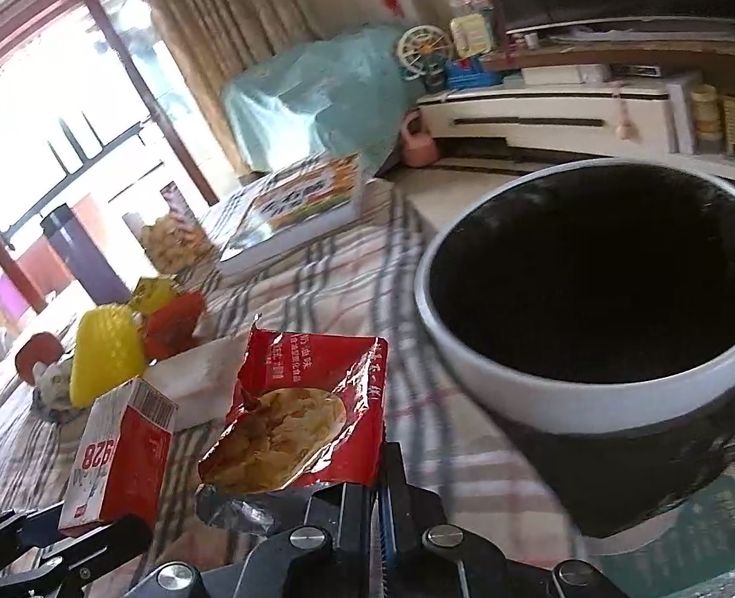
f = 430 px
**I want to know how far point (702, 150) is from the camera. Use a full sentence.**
Measured from the camera, point (702, 150) is 903 mm away.

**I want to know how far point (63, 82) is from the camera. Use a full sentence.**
Measured from the camera, point (63, 82) is 2632 mm away.

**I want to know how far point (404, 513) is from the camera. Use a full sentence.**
Measured from the camera, point (404, 513) is 84 mm away.

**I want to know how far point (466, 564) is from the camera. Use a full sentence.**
Measured from the camera, point (466, 564) is 65 mm away.

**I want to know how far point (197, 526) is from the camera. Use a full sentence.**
Measured from the camera, point (197, 526) is 185 mm away.

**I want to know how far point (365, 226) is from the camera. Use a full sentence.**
Measured from the camera, point (365, 226) is 376 mm away.

